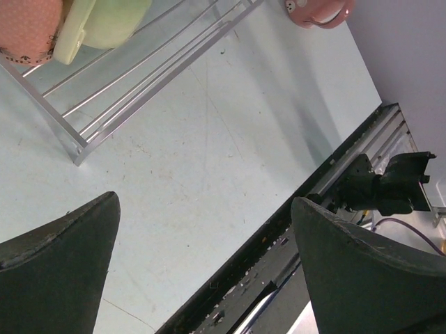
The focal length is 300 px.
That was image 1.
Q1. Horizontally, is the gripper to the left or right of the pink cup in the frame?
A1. Right

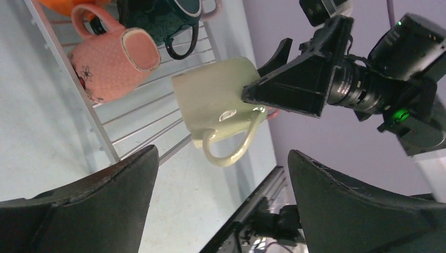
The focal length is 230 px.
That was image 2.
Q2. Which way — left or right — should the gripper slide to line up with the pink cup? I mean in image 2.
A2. Left

